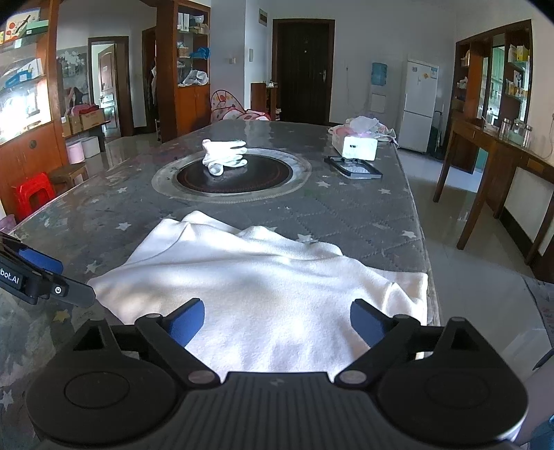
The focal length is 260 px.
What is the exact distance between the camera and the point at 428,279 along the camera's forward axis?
249mm

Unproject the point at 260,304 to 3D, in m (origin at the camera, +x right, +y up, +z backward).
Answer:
(-0.012, -0.049, -0.188)

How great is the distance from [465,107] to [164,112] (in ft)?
14.18

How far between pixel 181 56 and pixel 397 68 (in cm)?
322.5

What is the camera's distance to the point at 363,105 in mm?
3631

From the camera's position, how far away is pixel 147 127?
3.85 metres

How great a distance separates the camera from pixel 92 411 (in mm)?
35

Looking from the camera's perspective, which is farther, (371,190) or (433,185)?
(433,185)

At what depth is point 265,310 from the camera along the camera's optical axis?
184mm

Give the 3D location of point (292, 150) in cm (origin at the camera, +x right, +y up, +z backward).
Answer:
(3.9, 22.6, -62.4)

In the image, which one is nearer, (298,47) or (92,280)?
(92,280)

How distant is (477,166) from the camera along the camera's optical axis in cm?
290.3

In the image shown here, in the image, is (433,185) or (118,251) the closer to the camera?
(118,251)

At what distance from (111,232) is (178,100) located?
10.897 ft

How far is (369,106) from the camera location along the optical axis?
3584 millimetres

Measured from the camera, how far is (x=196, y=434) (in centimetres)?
3.6

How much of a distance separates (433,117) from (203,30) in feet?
12.20

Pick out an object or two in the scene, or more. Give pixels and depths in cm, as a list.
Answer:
- cream cloth (263, 284): 20.4 cm
- table (346, 215): 35.3 cm
